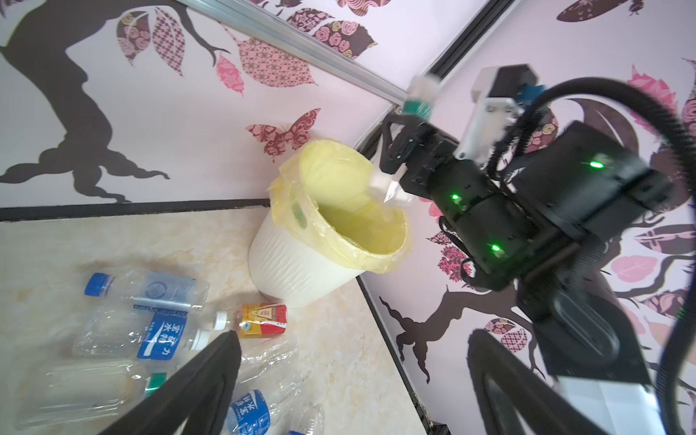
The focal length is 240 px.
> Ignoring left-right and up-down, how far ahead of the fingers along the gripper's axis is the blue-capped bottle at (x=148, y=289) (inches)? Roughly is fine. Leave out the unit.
9
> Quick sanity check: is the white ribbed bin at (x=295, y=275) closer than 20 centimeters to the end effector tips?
No
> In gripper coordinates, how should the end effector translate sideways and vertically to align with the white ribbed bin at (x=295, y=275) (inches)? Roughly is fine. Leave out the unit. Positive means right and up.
[-4, -9]
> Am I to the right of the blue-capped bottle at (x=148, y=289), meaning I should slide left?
Yes
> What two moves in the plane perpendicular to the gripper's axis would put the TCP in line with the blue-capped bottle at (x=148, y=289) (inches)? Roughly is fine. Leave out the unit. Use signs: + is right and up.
[-13, -8]
